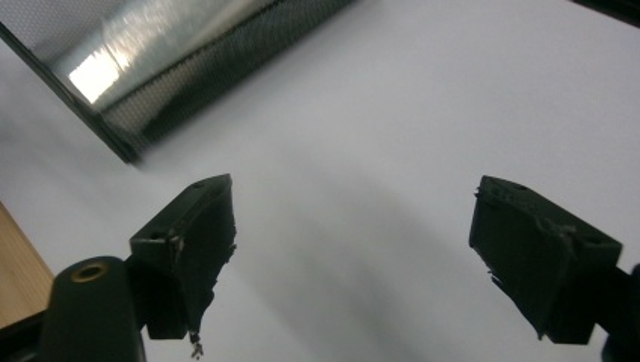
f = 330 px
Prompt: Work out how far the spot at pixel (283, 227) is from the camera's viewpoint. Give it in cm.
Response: 22.0

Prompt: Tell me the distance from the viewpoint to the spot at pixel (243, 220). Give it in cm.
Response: 22.2

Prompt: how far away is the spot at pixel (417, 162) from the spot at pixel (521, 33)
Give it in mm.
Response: 200

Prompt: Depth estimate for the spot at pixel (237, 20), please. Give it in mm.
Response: 228

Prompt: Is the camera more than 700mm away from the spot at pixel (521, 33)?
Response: no

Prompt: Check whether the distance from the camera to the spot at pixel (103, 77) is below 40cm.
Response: yes

